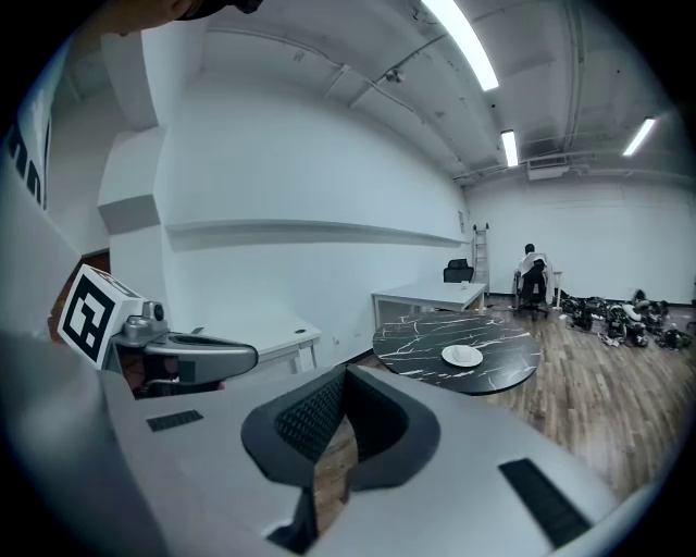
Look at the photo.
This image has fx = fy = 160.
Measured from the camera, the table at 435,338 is 28 in away.
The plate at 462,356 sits 20 in from the camera.
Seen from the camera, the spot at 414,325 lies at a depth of 35 in.
